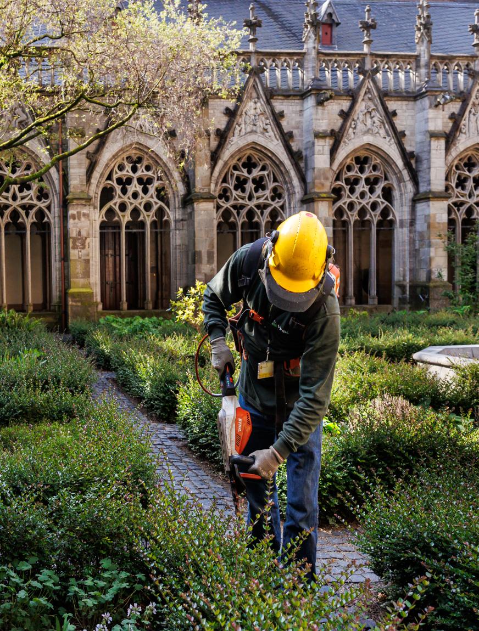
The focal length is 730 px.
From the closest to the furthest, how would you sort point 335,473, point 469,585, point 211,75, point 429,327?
1. point 469,585
2. point 335,473
3. point 429,327
4. point 211,75

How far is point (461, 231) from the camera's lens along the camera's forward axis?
18203 millimetres

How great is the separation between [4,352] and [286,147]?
380 inches

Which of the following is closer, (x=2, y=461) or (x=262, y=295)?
(x=262, y=295)

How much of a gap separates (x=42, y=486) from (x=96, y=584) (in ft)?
2.62

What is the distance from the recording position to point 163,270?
19.6 m

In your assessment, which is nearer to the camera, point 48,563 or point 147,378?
point 48,563

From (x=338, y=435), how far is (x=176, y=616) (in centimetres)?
316

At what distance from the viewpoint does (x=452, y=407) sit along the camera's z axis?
6551 millimetres

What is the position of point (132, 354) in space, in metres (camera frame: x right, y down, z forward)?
(-1.39, 0.51, 9.38)

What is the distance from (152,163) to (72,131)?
3.34m

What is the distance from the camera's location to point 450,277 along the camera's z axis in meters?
20.1

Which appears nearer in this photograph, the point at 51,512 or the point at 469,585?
the point at 469,585

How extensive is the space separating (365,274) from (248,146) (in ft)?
22.1

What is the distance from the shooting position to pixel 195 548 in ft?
9.44

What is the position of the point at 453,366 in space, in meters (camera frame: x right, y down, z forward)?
(2.19, 0.52, 7.43)

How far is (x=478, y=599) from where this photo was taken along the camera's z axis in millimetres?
2887

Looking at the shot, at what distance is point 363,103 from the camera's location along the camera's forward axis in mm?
16984

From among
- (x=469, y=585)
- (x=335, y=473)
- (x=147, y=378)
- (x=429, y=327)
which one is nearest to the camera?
(x=469, y=585)

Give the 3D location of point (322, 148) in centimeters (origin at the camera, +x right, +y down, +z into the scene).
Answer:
(185, -372, 1616)

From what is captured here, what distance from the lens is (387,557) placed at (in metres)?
3.41

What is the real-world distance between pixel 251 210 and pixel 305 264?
14.7m

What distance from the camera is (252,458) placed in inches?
117
